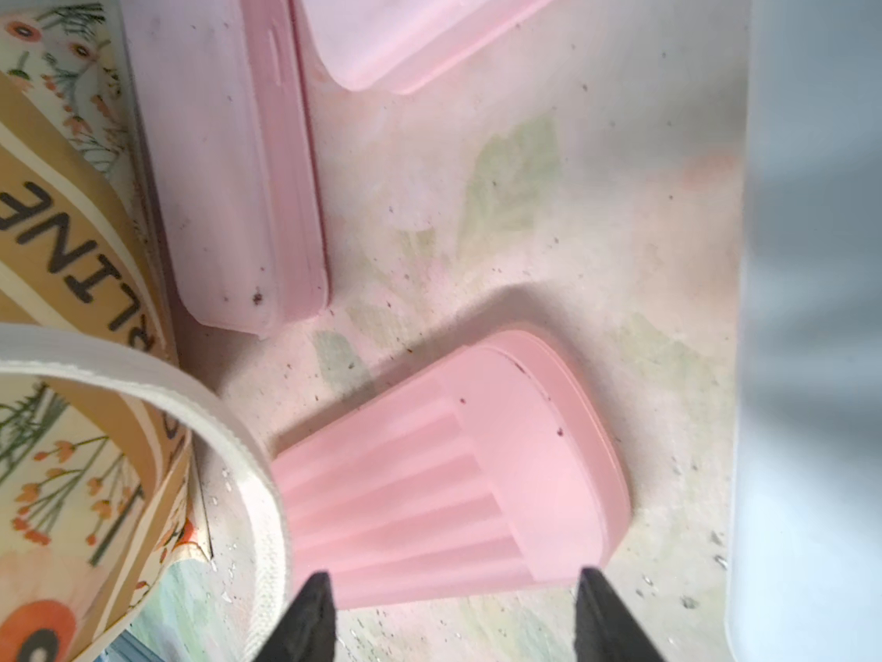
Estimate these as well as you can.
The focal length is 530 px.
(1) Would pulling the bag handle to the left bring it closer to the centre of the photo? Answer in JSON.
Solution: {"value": "no"}
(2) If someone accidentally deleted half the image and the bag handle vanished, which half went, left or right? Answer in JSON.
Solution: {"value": "left"}
